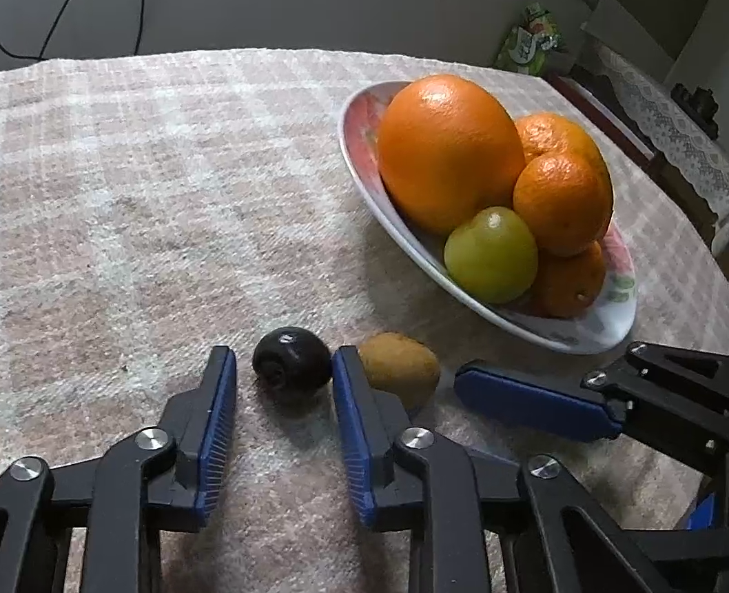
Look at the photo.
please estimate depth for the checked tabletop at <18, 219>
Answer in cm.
Around 11.9cm.

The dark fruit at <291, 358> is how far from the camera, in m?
Around 0.118m.

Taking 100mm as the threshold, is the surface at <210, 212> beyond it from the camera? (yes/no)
Yes.

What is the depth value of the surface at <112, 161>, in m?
Around 0.152m.

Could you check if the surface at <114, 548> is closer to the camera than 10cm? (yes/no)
Yes.

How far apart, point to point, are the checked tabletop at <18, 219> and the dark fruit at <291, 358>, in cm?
Around 11.8cm.

